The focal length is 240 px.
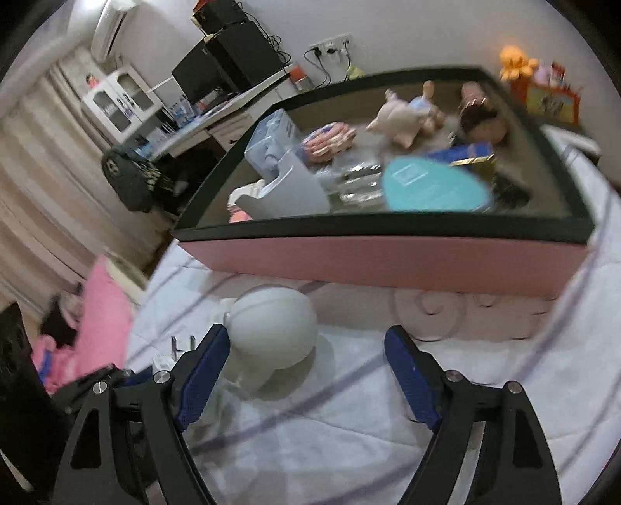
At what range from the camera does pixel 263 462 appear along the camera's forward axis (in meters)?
0.102

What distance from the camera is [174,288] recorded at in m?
0.234

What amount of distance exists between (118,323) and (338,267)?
2.849ft

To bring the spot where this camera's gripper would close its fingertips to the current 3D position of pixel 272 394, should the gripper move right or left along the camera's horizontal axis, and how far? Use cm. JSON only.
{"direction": "left", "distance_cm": 2.1}

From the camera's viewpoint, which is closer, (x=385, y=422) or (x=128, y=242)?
(x=385, y=422)

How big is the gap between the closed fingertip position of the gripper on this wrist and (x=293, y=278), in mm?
48

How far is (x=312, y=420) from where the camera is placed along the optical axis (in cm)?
10.8

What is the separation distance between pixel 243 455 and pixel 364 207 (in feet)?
0.608

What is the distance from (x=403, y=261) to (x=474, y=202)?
46 millimetres

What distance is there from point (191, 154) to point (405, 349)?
1.983 metres

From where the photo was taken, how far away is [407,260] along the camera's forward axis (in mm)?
98

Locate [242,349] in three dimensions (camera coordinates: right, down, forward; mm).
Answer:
(-31, 41, 110)

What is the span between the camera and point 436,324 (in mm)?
107

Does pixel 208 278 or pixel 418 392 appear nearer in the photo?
pixel 418 392

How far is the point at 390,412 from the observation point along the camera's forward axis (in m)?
0.095

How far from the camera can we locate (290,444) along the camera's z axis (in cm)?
10.4

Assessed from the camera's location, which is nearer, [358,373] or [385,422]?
[385,422]

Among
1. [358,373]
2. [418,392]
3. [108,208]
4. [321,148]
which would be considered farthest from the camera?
[108,208]

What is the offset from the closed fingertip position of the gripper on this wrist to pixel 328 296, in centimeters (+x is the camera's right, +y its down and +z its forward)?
(1.3, -1.8, 1.8)

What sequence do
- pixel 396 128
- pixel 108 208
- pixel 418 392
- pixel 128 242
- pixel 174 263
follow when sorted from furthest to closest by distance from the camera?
pixel 128 242 → pixel 108 208 → pixel 174 263 → pixel 396 128 → pixel 418 392

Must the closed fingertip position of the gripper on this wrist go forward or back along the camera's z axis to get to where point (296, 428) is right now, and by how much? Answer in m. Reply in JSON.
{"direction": "back", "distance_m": 0.020}

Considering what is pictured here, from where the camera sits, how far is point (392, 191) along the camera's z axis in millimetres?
117

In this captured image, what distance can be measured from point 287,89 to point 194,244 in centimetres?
121.6

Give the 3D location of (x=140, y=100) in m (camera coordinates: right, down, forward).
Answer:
(-1.544, -1.546, 1.419)

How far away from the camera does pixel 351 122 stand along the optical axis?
250 millimetres

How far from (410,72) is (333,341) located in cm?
27.6

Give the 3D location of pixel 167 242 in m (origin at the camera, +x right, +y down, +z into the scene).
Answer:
(-1.412, -0.242, 2.139)
